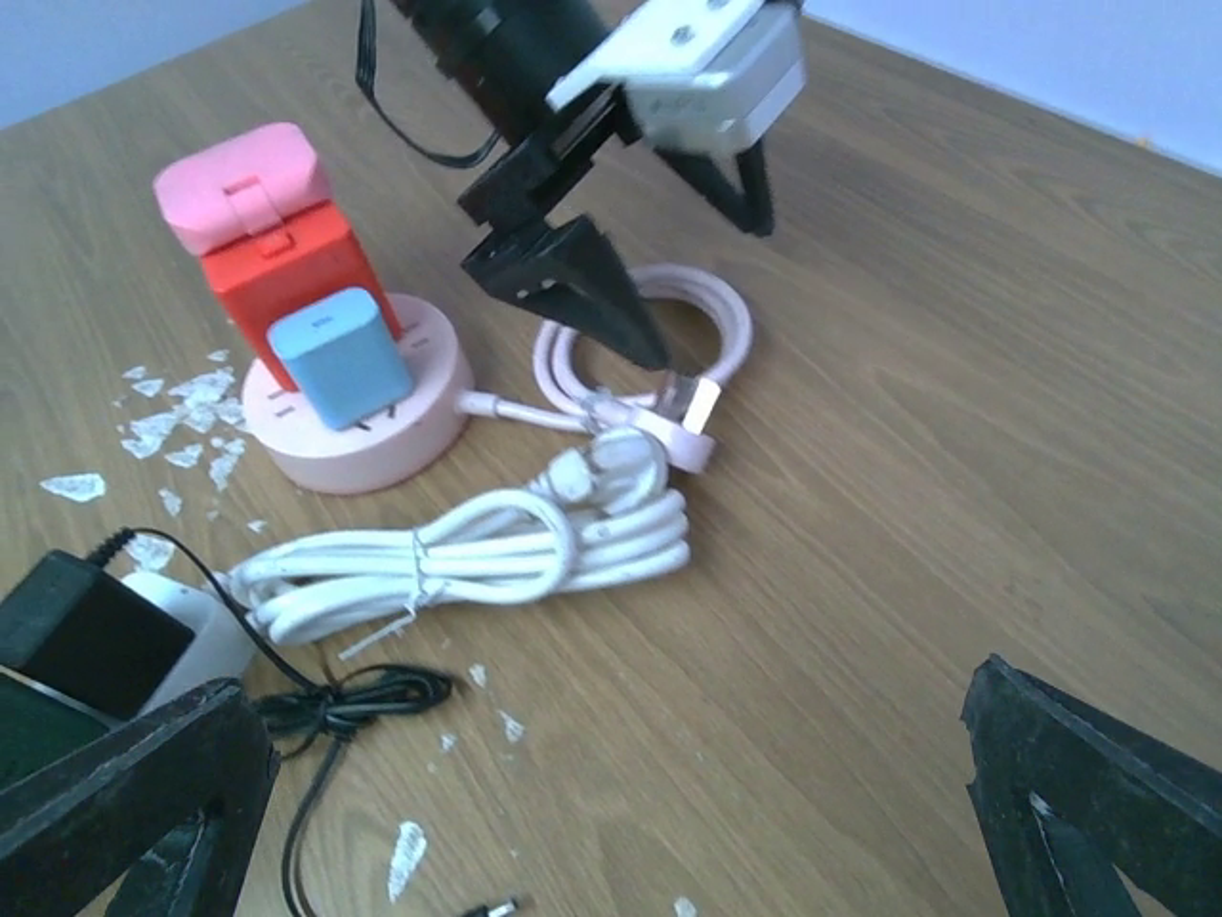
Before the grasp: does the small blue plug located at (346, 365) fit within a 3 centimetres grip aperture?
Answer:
Nope.
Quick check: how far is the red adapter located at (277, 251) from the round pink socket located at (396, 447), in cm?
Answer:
9.1
